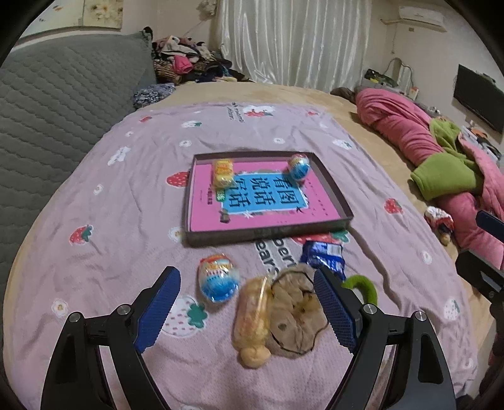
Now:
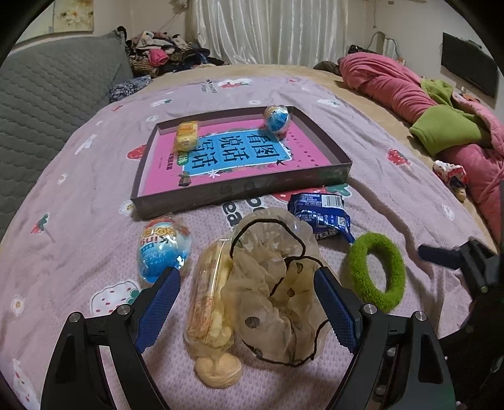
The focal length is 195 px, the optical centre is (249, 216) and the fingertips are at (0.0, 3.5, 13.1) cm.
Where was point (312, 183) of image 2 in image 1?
[321, 230]
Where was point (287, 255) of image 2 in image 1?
[303, 289]
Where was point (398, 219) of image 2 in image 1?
[380, 264]
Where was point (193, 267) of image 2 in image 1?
[236, 289]
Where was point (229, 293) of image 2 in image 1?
[268, 309]
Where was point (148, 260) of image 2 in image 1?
[215, 287]
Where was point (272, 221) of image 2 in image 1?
[299, 272]
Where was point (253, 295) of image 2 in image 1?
[282, 311]
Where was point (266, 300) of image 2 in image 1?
[290, 314]
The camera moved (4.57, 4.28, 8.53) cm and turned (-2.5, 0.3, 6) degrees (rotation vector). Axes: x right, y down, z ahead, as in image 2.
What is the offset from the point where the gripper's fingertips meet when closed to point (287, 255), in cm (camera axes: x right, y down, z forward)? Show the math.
Match in image 1: (303, 289)
Lens distortion: too large to triangulate
Estimated depth ≈ 12.7 cm
Right of the camera ≈ 2.5 cm
Down from the camera ≈ 2.7 cm
Offset = (right, down, depth) − fingertips = (2.5, 2.7, 12.7) − (0.0, 3.5, 13.1) = (2.5, -0.8, -0.4) cm
If I closed now, would that point be between the fingertips? maybe
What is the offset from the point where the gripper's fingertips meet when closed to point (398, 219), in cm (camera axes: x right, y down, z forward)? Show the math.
Match in image 1: (380, 264)
Lens distortion: too large to triangulate
Estimated depth ≈ 19.4 cm
Right of the camera ≈ 18.9 cm
Down from the camera ≈ 0.5 cm
Offset = (right, down, depth) − fingertips = (18.9, 0.5, 19.4) − (0.0, 3.5, 13.1) = (18.9, -3.0, 6.3) cm
If I closed now, would that point be between the fingertips? no
